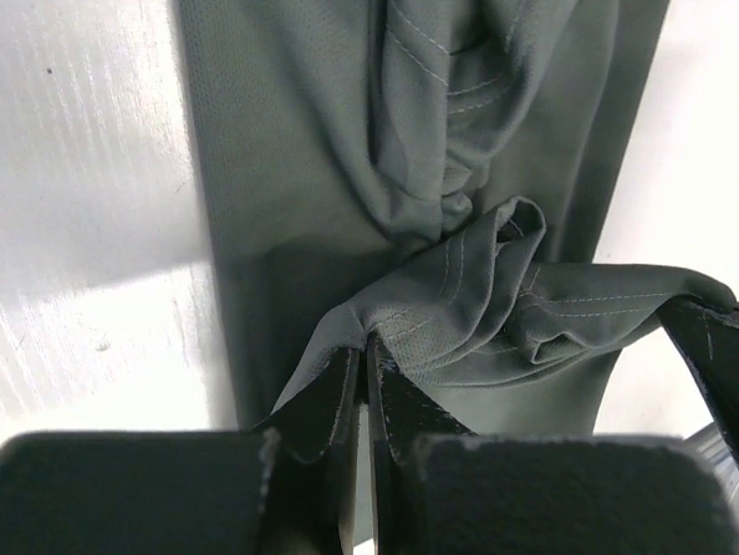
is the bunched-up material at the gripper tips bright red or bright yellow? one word Grey
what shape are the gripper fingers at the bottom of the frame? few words tapered, narrowing to the tips
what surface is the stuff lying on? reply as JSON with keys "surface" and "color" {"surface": "flat tabletop or board", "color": "white"}
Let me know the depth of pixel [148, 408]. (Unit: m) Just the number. 0.180
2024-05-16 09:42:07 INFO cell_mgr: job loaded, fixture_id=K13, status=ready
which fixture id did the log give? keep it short fixture K13
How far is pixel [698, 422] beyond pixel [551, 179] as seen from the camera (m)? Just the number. 0.303
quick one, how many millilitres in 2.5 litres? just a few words 2500 millilitres
